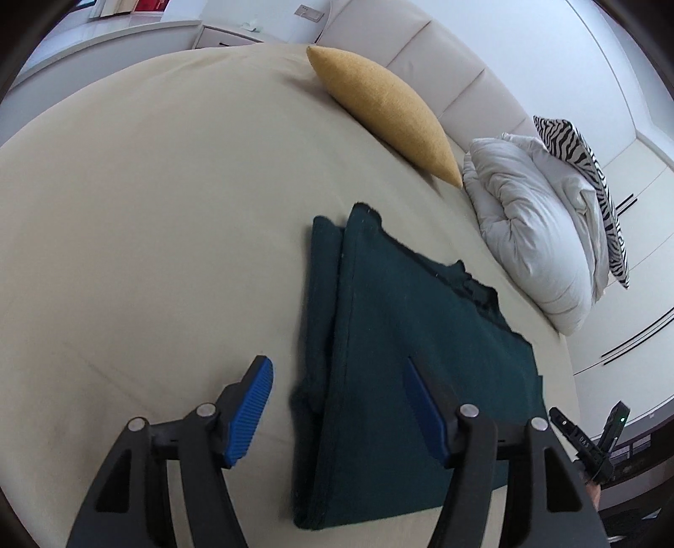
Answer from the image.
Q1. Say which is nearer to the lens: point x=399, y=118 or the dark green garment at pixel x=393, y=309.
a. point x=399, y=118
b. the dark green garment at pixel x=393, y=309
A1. b

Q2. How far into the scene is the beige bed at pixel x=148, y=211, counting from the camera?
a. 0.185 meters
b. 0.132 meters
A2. b

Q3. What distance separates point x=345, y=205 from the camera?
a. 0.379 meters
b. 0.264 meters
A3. b

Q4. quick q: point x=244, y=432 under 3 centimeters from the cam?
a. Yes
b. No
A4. b

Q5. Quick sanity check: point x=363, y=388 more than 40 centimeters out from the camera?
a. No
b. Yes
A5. a

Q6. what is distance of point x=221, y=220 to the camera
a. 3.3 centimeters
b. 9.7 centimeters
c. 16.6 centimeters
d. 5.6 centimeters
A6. c

